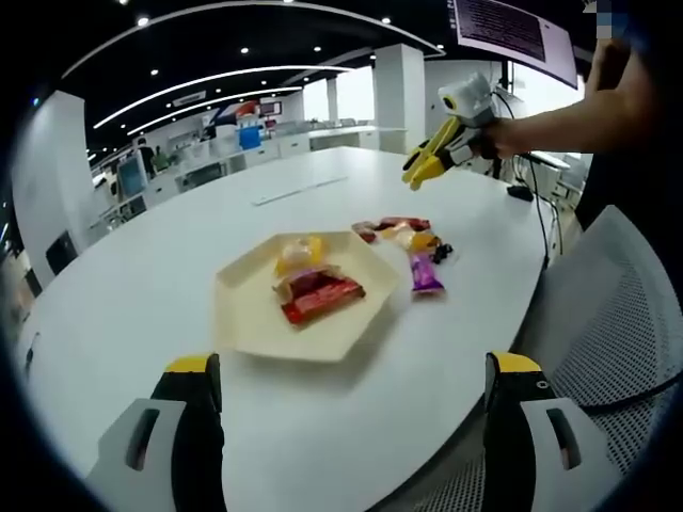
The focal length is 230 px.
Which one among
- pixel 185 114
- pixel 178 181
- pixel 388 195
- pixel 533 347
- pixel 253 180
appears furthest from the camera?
pixel 185 114

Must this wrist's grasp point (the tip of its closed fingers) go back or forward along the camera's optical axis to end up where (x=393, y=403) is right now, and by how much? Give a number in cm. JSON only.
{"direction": "forward", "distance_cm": 3.0}

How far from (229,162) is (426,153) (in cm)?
294.6

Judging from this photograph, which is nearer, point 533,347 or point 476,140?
point 533,347

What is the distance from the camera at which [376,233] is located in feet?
1.23

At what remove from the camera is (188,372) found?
2.79 inches

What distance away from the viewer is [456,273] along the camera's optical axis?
0.923ft

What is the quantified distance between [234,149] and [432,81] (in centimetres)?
450.2

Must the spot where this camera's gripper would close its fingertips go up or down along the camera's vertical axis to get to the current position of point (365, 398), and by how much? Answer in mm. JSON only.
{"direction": "down", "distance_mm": 63}

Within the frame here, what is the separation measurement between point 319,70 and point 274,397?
23.159ft

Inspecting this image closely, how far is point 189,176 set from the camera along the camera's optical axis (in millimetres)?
2351

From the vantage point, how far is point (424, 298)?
0.25 m

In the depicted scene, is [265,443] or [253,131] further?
[253,131]

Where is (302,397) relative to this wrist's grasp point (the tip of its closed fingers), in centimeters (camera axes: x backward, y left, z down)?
(-3.8, 3.8, 6.6)

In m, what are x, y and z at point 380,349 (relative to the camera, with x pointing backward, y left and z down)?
(-0.200, -0.028, 0.084)

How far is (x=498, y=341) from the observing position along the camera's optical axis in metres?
0.19

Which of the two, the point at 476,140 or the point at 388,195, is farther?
the point at 388,195

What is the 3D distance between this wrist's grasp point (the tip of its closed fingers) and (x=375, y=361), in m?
0.08

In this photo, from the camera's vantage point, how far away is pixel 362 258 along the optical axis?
295 millimetres

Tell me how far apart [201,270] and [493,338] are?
0.42 m

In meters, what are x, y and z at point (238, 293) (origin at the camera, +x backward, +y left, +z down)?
(-0.260, 0.143, 0.043)

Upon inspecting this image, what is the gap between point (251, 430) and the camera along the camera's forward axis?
13.2 centimetres

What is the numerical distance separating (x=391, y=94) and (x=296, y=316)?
4.80 m

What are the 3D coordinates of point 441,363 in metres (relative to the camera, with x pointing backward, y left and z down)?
(-0.181, -0.083, 0.095)

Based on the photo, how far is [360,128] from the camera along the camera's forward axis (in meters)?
3.17

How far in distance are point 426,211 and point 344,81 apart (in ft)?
20.60

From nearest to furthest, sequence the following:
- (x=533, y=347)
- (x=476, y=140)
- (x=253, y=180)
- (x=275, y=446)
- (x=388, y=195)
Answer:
(x=275, y=446)
(x=533, y=347)
(x=476, y=140)
(x=388, y=195)
(x=253, y=180)
